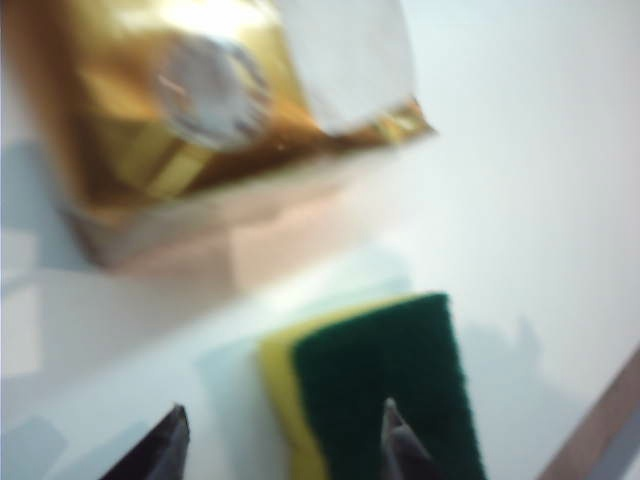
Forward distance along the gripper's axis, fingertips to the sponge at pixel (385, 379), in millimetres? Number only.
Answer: 44
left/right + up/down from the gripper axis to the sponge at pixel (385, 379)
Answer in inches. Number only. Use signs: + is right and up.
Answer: [1.1, -1.3]
